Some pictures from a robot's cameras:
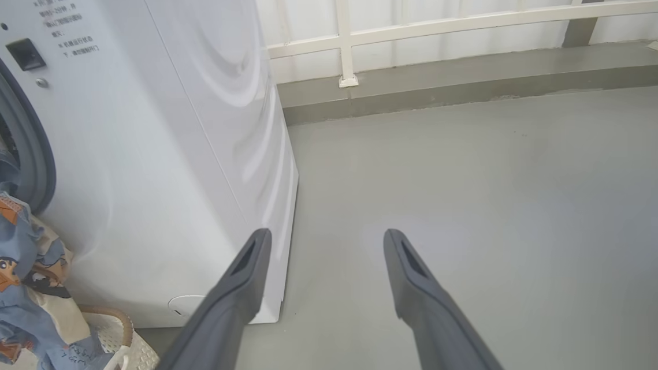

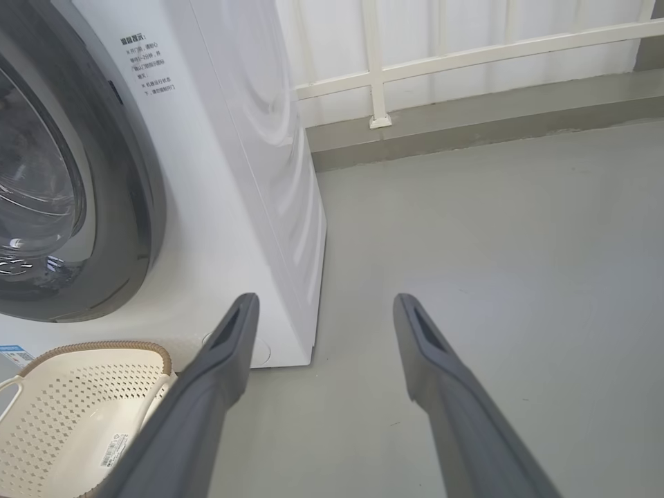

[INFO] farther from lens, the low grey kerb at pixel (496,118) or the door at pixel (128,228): The low grey kerb
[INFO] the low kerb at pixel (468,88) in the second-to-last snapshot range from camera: 95.9 cm
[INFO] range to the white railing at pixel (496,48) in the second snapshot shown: 98.8 cm
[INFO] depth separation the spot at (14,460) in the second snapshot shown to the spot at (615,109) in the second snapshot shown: 50.7 cm
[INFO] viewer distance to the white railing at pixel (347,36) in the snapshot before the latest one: 92.9 cm
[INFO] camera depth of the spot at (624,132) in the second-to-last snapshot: 74.7 cm
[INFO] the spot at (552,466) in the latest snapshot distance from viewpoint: 39.7 cm
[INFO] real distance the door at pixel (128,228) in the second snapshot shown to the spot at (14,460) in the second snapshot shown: 45.3 cm
